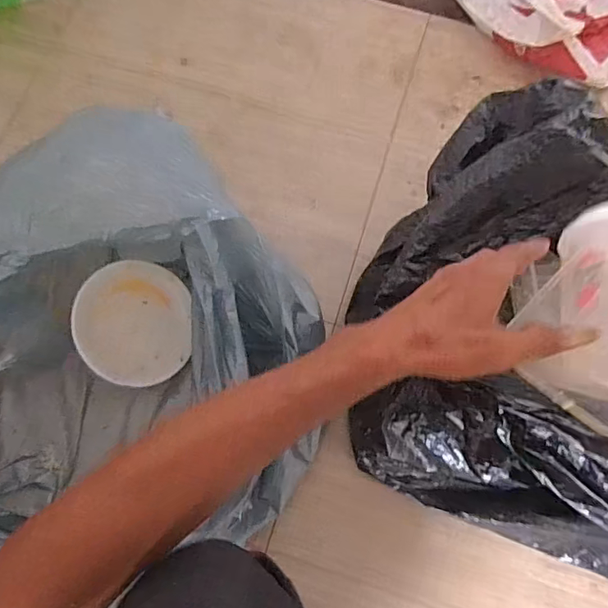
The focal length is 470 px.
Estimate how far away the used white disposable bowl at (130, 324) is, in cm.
62.5
